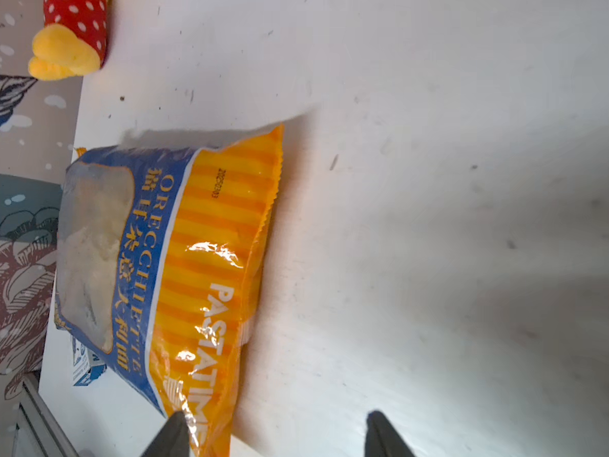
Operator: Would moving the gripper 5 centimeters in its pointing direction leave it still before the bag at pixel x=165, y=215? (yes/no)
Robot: yes
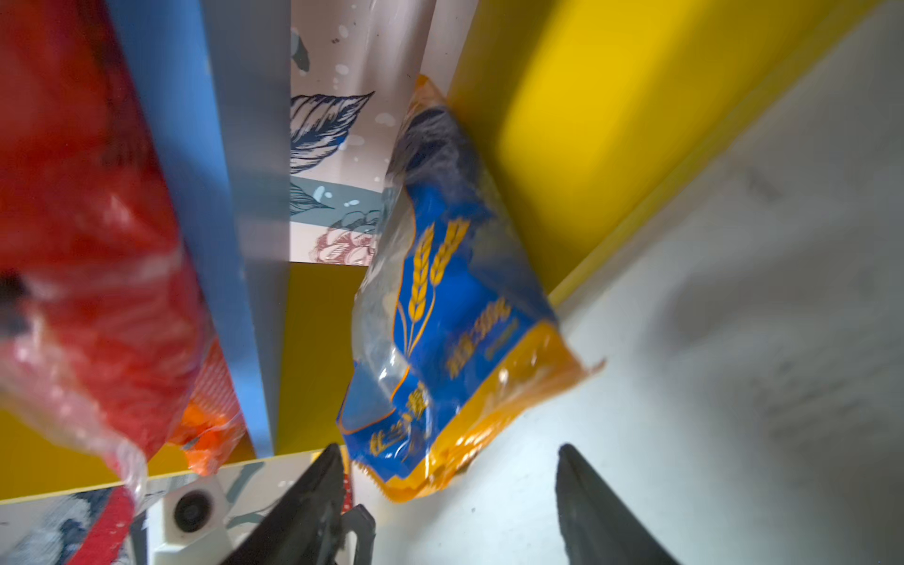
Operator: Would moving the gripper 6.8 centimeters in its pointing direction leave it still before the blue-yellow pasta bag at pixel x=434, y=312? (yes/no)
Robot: no
